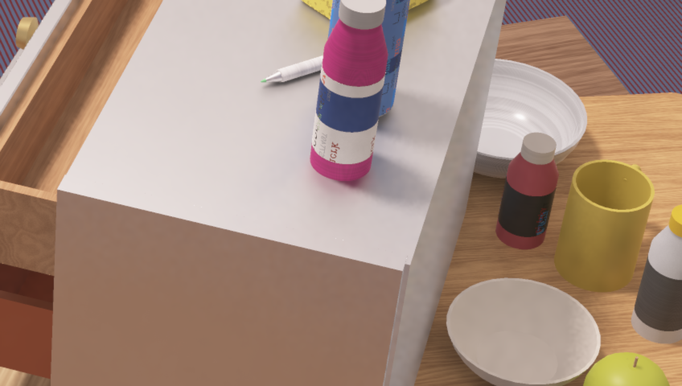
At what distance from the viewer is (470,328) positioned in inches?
70.94

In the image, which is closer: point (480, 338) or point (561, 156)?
point (480, 338)

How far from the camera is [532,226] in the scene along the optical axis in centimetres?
189.6

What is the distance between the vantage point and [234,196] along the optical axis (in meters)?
1.417

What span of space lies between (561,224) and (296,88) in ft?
1.453

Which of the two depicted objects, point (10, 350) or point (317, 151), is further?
point (10, 350)

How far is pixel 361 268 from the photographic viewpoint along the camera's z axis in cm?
138.2

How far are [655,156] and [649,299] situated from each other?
268 mm

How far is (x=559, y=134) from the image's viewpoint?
6.634 feet

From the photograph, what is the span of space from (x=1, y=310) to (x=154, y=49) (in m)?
0.220

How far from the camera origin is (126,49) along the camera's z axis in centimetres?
170.4

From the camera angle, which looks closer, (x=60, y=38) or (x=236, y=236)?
(x=236, y=236)

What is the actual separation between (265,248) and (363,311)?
0.079 meters

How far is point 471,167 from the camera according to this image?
6.133 feet

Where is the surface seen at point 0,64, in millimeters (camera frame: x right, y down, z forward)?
(-584, -220, 3600)

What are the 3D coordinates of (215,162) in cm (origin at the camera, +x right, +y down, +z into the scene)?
(-8.6, -2.1, 144.4)

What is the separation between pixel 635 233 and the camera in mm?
1845
